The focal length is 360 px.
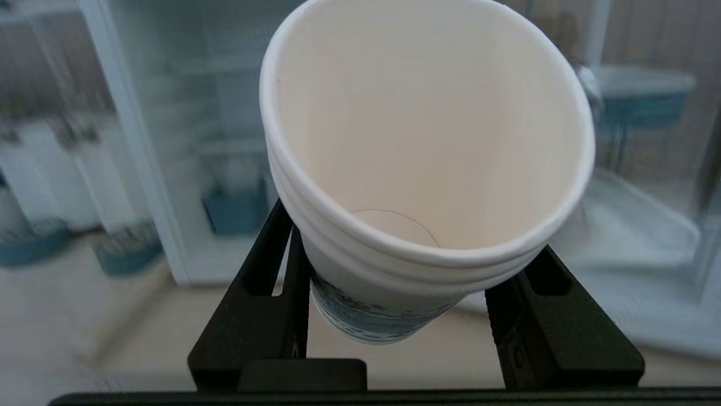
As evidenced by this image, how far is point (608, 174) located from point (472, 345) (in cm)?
50.3

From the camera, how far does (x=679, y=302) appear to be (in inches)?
15.45

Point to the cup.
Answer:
(427,141)

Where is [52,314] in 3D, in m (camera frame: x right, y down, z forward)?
(-0.471, 0.171, 0.552)

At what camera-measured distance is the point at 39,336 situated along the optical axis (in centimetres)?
50.9

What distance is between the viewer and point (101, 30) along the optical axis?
0.424 meters

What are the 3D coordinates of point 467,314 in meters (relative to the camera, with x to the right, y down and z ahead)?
(0.139, 0.148, 0.484)

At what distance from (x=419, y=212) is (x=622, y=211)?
67.3 cm

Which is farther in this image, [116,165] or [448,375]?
[116,165]

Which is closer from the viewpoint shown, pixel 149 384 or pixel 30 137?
pixel 149 384

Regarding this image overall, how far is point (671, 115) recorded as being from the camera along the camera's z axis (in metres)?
0.502

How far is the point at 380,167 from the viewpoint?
142mm

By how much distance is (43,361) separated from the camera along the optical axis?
1.534 feet

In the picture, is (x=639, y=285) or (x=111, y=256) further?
(x=111, y=256)

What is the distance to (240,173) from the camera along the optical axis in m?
0.587

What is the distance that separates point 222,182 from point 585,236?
0.612 meters

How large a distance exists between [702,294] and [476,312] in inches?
9.16

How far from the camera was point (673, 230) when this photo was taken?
1.751 ft
